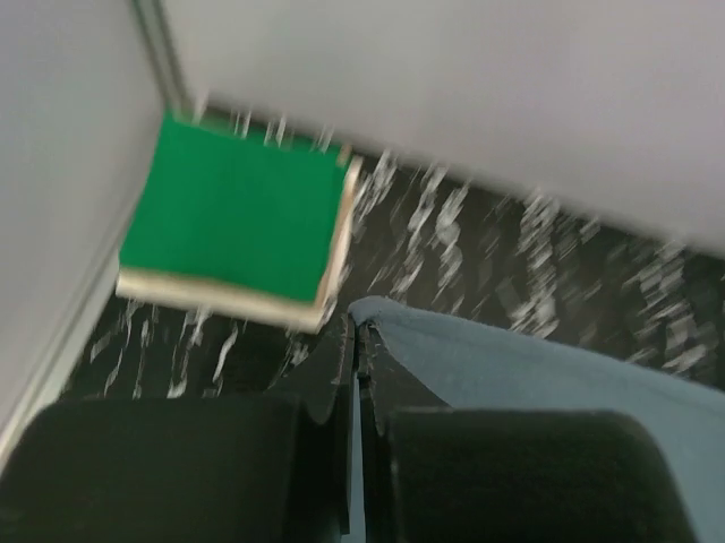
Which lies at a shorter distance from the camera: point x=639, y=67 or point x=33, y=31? point x=33, y=31
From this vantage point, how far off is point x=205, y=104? 63.6 cm
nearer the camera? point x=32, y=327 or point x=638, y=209 point x=32, y=327
